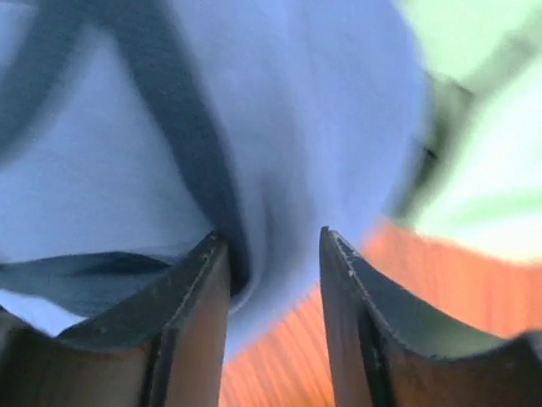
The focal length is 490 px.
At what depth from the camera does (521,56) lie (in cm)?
19.7

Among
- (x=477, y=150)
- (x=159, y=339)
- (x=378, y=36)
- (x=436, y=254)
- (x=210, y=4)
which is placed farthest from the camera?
(x=436, y=254)

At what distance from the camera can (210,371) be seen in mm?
96

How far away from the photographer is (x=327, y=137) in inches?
7.12

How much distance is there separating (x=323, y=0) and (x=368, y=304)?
0.421ft

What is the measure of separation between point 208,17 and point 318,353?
231 mm

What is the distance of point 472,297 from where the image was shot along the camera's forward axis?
0.314m

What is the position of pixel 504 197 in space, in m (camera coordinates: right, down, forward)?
(0.110, -0.003, 0.226)

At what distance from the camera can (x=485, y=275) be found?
1.006ft

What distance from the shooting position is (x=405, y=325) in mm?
75

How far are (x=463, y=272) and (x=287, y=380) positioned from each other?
13.3cm

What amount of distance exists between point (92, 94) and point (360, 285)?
133 millimetres

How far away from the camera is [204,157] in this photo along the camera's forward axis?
0.172m

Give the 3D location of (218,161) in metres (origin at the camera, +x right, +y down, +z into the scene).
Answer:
(-0.018, -0.015, 0.170)

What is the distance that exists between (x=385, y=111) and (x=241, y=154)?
0.211ft

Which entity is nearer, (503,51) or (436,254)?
(503,51)

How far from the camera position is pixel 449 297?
31.1 cm

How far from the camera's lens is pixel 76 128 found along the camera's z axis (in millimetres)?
184

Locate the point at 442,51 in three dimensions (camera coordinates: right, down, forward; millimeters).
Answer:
(74, -65, 204)

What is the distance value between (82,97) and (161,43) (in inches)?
1.58

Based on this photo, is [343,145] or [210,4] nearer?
[210,4]

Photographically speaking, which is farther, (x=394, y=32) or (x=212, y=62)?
(x=394, y=32)

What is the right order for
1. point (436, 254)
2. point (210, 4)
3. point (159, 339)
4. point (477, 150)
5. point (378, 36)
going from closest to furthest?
point (159, 339) < point (210, 4) < point (378, 36) < point (477, 150) < point (436, 254)
